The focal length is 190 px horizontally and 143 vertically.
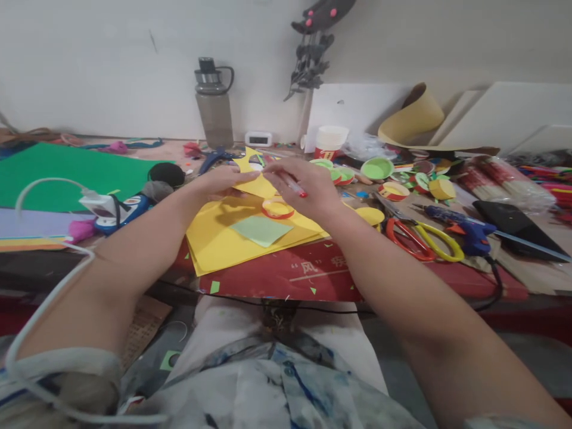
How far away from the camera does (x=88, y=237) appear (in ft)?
0.911

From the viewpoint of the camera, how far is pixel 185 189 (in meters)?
0.267

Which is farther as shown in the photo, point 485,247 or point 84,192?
point 485,247

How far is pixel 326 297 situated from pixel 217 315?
1.026ft

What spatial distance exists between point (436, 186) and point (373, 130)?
247mm

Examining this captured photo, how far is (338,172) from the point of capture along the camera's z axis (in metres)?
0.458

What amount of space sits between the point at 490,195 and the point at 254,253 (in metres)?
0.550

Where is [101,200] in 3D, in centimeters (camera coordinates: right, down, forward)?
(-26.9, -2.6, 24.2)

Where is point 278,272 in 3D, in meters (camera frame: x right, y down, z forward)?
(-0.011, 0.107, 0.263)

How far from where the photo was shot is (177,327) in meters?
0.798

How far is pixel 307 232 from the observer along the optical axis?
0.327 meters

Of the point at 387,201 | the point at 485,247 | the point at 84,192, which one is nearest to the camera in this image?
the point at 84,192

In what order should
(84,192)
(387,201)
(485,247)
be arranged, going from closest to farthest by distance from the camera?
(84,192), (485,247), (387,201)

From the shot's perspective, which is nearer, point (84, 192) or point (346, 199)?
point (84, 192)

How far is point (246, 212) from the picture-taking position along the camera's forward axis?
1.156 ft

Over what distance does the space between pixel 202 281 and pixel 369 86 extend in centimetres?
67.8

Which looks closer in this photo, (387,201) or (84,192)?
(84,192)

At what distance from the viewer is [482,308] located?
1.012ft

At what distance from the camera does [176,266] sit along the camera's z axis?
0.326 m

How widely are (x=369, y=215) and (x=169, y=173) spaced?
0.428 metres

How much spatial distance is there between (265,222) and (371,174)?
0.316 metres

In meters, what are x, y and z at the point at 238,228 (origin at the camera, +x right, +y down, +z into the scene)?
(-0.083, 0.032, 0.317)

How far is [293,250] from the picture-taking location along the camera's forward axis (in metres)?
0.299
